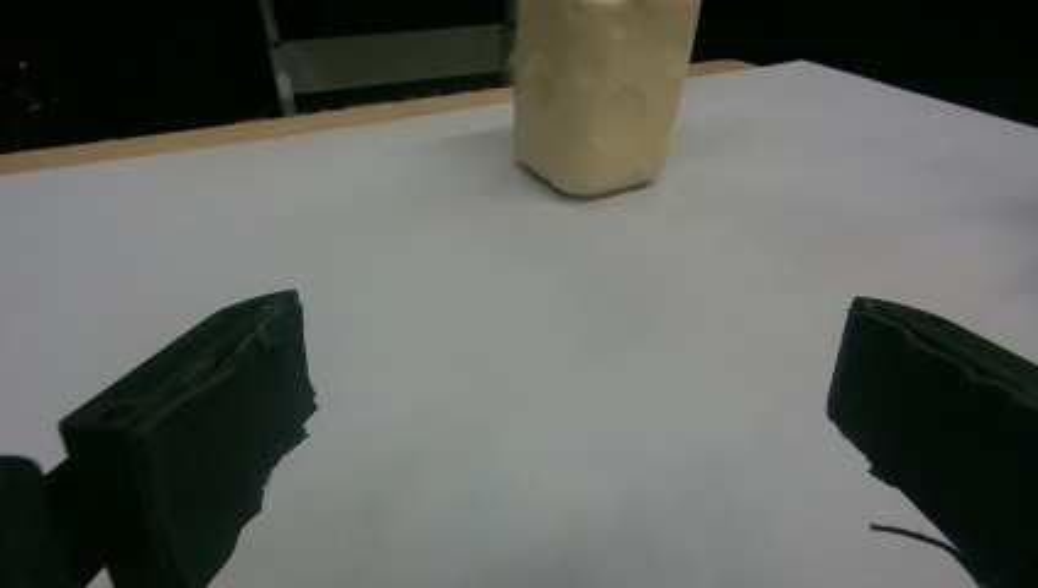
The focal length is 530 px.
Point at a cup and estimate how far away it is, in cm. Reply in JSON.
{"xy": [601, 94], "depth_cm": 28.3}
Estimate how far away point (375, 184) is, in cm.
33.4
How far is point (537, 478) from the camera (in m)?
0.175
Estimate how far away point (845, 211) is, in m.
0.333
